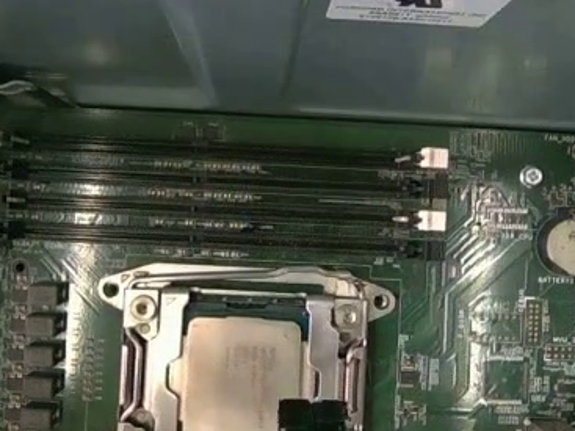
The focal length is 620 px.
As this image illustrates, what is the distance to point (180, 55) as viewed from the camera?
0.503 feet

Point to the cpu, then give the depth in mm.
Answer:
(232, 386), 209 mm

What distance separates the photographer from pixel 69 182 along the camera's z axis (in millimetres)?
212

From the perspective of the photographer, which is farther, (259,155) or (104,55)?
(259,155)

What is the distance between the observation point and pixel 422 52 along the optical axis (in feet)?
0.46

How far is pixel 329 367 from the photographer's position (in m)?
0.21

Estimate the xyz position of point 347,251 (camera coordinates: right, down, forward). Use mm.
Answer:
(21, 12, 217)

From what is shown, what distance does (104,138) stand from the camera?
0.699 feet

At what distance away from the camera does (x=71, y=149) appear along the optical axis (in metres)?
0.21

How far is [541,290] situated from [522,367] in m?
0.03

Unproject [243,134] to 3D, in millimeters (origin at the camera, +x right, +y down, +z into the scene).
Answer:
(-15, -29, 217)

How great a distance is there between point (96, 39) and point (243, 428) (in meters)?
0.13

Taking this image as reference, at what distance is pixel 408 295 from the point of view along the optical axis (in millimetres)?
221

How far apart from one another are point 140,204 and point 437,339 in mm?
114

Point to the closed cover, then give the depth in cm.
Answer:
[323,348], 21.1 cm

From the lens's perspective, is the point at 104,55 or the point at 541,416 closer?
the point at 104,55

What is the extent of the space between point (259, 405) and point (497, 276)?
0.09 meters

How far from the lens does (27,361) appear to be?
0.21m
